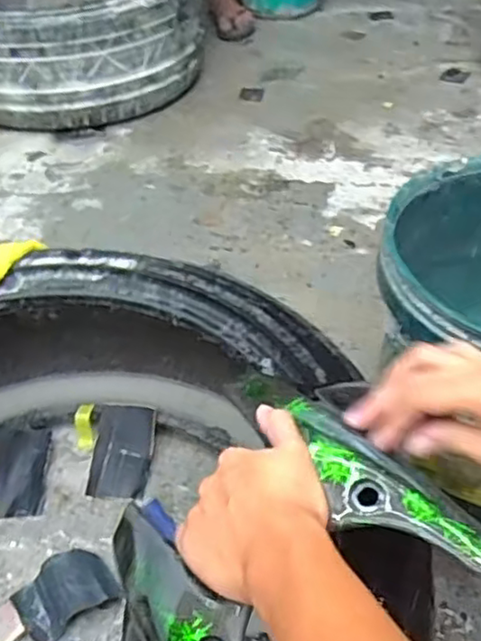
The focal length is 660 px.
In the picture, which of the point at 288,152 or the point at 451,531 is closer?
the point at 451,531

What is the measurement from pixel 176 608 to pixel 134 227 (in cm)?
89.7

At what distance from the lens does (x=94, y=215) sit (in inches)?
49.41

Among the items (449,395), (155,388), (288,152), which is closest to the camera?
(449,395)

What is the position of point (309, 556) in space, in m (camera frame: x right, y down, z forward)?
(0.035, 0.120, 0.338)

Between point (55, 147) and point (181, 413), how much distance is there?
85.1cm

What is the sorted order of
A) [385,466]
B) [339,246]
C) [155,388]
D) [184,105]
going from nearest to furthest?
[385,466]
[155,388]
[339,246]
[184,105]

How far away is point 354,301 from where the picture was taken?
1.038 m

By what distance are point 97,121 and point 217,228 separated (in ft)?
1.604

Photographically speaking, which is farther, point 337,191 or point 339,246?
point 337,191

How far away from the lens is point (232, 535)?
385mm

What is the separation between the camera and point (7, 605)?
0.695 m

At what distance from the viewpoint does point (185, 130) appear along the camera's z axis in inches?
59.08

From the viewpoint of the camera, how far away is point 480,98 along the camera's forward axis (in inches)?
62.18

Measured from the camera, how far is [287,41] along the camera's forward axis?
1900 millimetres

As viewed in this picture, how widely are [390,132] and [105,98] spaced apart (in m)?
0.633

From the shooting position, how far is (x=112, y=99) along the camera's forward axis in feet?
4.872

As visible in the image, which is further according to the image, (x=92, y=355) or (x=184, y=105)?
(x=184, y=105)

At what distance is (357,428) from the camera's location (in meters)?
0.441

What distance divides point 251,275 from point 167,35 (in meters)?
0.693

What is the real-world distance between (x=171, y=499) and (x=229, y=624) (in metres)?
0.410

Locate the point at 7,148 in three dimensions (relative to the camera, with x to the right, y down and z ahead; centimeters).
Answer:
(-51.2, -37.8, 145.9)

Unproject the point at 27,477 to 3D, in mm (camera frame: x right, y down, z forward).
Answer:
(-265, 195, 824)
